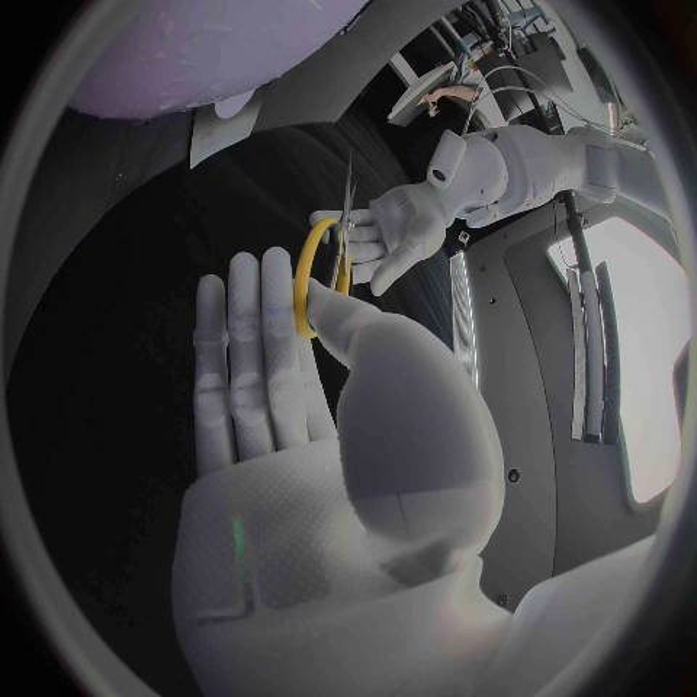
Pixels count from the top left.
Prompt: The surface at [517, 372] is how far from the camera (metres)? Round it.
Response: 1.15 m.

Prompt: please estimate depth for the surface at [272, 173]
Measure in metres. Round it.
Response: 0.68 m.

Prompt: Kindly provide the distance between the surface at [517, 372] and the surface at [307, 204]. Measure in metres. Round it.
Response: 1.69 m.

Prompt: How far does the surface at [477, 359] lie from the point of view of this shot (metres)? Round it.
Response: 1.52 m.

Prompt: distance camera the surface at [307, 204]
Measure in metres. Round it.
Response: 0.78 m.

Prompt: How far does the camera sit from the surface at [330, 192] (metres)? Round it.
Response: 0.92 m.

